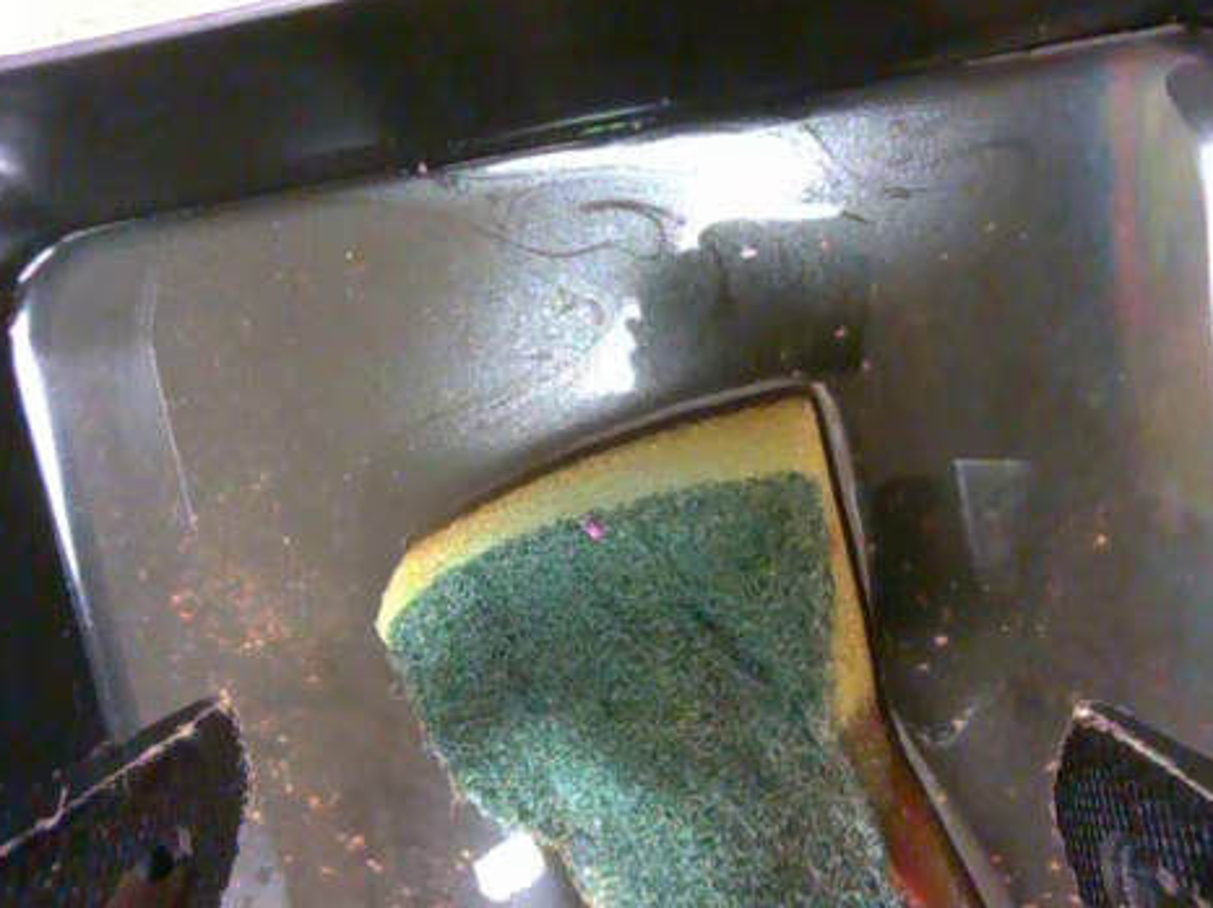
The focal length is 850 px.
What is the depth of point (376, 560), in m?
0.120
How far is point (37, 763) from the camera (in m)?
0.119
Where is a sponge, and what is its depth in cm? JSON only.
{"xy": [623, 617], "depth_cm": 9.1}
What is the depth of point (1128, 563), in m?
0.109
